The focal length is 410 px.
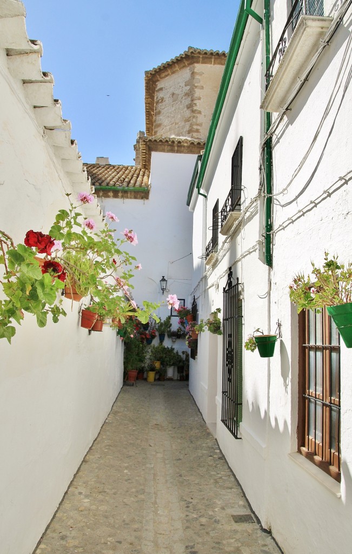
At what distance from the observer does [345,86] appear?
8.31ft

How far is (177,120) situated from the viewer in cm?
1619

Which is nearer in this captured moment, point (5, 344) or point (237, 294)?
point (5, 344)

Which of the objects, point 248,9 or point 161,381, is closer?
point 248,9

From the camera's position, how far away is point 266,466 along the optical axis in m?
3.74

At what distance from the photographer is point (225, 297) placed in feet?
20.8

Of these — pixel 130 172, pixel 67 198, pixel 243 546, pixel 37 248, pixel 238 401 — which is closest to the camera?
pixel 37 248

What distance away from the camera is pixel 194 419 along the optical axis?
322 inches

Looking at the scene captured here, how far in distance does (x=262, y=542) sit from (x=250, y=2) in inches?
212

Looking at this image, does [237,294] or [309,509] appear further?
[237,294]

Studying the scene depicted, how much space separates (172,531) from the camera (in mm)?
3699

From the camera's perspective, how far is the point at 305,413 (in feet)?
10.5

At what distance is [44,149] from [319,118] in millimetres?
2103

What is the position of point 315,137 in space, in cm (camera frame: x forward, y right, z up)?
(295, 99, 100)

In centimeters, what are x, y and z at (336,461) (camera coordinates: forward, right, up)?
(262, 101, -117)

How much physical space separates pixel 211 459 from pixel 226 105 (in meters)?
5.22

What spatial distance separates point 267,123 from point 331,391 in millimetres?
2772

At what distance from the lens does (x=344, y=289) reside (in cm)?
213

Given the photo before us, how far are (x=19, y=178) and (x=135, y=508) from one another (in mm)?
3322

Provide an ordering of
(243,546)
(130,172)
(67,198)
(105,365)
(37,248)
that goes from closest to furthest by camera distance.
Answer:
(37,248) → (243,546) → (67,198) → (105,365) → (130,172)

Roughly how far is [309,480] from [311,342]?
3.12 feet

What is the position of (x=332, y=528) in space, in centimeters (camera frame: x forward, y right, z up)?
(242, 92, -147)

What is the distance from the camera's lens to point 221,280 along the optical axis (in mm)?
6961
